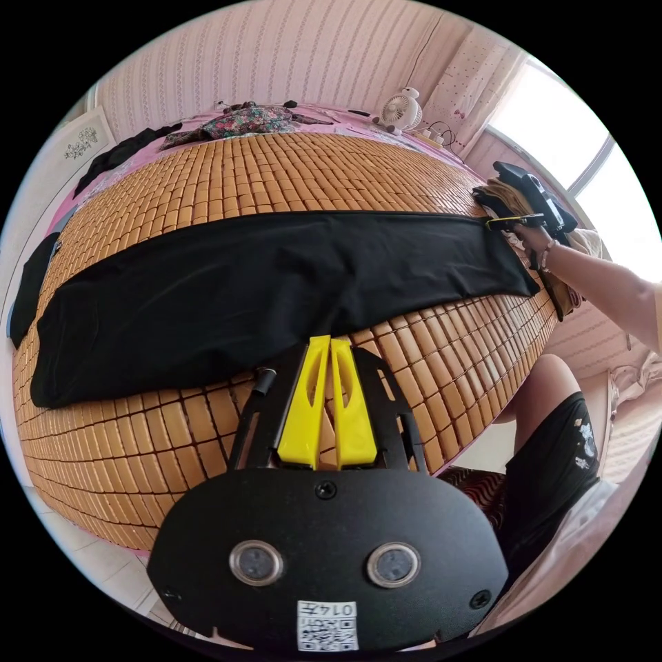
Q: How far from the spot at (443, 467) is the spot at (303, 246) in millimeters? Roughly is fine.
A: 369
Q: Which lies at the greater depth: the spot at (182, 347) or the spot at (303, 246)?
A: spot at (303, 246)
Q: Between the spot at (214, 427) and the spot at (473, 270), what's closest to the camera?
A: spot at (214, 427)
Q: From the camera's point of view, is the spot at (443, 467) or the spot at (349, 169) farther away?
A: spot at (349, 169)
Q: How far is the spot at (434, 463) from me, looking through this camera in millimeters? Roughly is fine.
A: 201
